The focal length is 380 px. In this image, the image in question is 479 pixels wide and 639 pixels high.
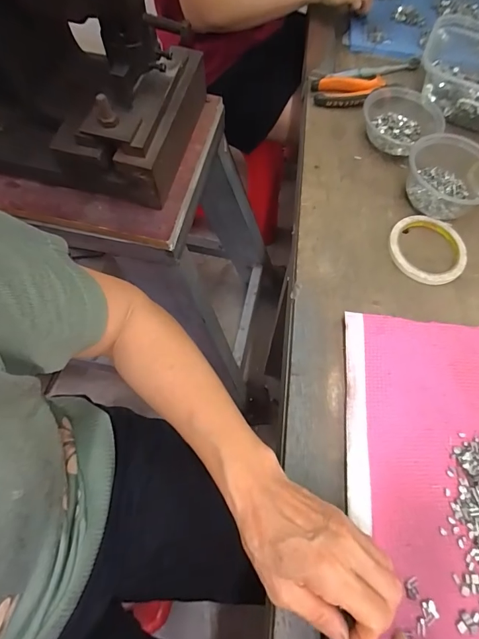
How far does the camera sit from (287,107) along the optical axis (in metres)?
0.760

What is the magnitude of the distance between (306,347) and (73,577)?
308mm

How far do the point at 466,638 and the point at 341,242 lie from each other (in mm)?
387

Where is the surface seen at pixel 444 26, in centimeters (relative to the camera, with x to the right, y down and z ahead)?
(33.7, -48.0, 54.8)

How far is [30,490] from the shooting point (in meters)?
0.281

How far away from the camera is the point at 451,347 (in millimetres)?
394

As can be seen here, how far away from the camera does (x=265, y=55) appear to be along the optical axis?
90.8cm

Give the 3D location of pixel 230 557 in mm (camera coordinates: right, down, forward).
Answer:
(-6, 295, 501)

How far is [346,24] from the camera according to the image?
64.9 centimetres

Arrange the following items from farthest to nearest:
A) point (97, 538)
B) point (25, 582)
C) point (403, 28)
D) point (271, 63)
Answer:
1. point (271, 63)
2. point (403, 28)
3. point (97, 538)
4. point (25, 582)

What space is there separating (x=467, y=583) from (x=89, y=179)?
0.592 meters

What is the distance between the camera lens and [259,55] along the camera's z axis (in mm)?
899

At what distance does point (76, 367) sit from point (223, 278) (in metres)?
0.489

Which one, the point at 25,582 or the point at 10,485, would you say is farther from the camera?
the point at 25,582

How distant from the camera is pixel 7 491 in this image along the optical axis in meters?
0.265

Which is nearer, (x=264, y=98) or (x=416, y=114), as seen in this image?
(x=416, y=114)

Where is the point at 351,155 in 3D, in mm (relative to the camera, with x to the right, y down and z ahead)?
(168, -243, 521)

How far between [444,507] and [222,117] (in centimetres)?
63.0

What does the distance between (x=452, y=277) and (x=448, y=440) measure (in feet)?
0.633

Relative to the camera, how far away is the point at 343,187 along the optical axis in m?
0.496

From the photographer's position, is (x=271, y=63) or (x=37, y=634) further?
(x=271, y=63)

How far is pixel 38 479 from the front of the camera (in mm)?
290

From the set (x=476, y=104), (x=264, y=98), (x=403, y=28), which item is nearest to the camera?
(x=476, y=104)
